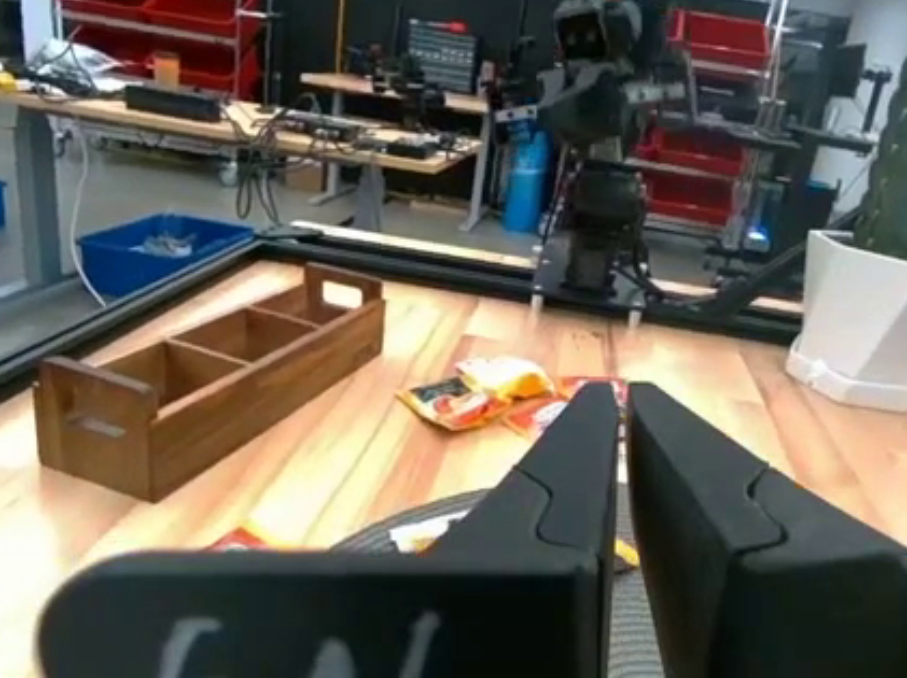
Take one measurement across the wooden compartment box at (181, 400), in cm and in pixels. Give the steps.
Actual size ≈ 24.4 cm
Edge pixels: (40, 452), (382, 328)
Size in pixels = √((382 − 40)² + (452 − 328)²) = 364 px
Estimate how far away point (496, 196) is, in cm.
498.3
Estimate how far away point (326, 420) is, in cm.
47.3
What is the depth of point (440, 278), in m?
0.778
